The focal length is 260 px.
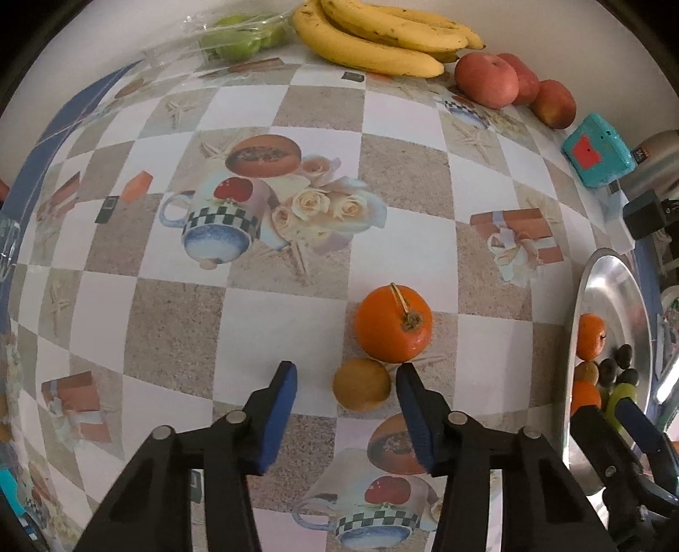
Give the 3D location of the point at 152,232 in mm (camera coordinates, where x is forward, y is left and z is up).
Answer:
(132, 124, 43)

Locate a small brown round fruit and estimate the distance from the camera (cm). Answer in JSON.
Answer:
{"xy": [361, 384], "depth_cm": 10.9}

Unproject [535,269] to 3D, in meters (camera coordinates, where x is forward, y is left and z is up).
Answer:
(0.156, -0.143, 0.022)

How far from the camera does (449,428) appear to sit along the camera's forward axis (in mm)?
72

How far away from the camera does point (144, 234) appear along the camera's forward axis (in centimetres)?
13.1

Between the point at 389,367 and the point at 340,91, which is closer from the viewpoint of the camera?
the point at 389,367

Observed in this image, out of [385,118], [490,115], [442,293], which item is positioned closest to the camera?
[442,293]

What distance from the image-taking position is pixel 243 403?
0.119m

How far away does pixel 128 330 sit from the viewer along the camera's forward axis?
0.117 metres

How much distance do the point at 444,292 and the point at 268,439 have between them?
4.72 inches

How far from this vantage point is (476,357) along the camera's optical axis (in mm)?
138

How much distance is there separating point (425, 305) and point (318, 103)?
17.3 cm

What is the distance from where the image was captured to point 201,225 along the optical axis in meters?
0.136

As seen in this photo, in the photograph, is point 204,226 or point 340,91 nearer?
point 204,226

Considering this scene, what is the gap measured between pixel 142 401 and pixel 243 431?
96mm

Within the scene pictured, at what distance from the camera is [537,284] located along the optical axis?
0.505 feet

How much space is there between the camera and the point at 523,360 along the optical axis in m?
0.141
